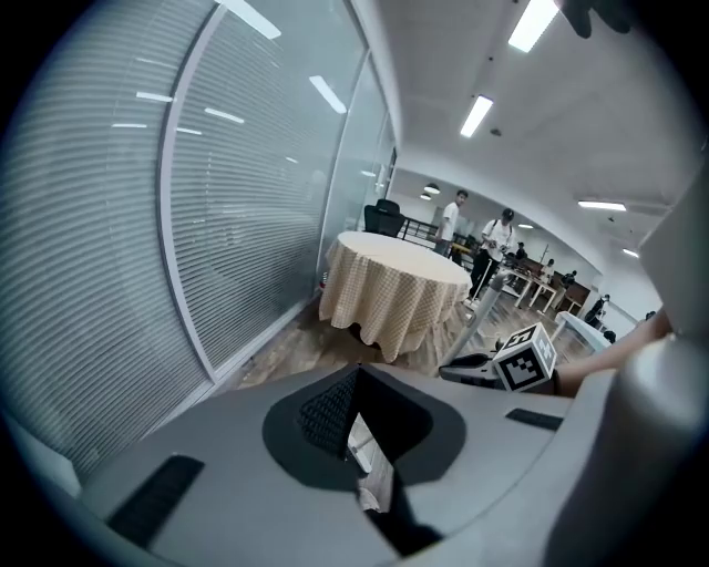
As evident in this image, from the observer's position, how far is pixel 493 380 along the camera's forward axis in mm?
189

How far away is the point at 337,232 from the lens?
1.667 meters

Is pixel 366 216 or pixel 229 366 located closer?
pixel 229 366

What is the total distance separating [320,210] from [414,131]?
12.196 feet

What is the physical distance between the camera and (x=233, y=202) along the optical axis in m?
0.543

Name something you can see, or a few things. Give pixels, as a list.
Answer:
- handle (483, 316)

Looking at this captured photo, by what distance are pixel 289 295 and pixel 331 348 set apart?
0.517 metres

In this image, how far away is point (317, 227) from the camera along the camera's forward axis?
127.4cm

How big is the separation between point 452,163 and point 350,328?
4.154 metres

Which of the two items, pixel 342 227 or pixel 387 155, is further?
pixel 387 155

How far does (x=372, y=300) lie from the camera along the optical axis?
2.856 ft

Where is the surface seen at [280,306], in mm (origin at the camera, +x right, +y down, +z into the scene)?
(-560, 176, 1171)

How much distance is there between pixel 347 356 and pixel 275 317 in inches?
23.39

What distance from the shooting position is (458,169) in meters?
3.055

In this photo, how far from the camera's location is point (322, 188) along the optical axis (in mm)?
1123

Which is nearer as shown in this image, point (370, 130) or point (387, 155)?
point (370, 130)

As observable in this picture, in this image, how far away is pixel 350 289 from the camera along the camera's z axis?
2.920ft

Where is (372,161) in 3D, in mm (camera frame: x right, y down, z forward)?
(207, -1560, 1873)
